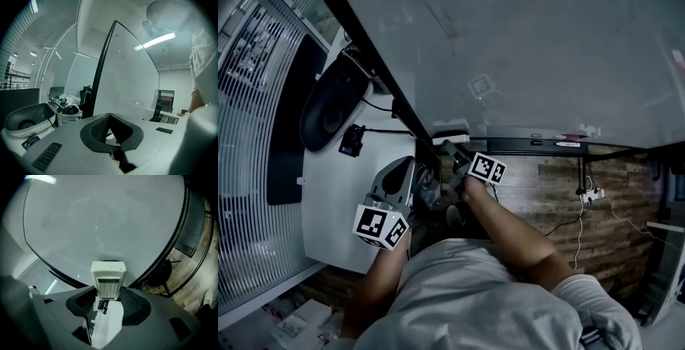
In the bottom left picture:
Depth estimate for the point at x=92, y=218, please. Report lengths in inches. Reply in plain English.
The distance between the lens and the point at x=92, y=218 is 2.4in.
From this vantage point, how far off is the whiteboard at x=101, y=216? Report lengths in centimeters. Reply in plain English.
The whiteboard at x=101, y=216 has a depth from the camera of 5.8cm.
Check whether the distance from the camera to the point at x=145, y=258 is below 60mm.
no
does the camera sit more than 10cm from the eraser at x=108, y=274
no
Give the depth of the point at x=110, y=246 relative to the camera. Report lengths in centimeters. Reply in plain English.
From where the picture was taken, the point at x=110, y=246 is about 8.1cm away.
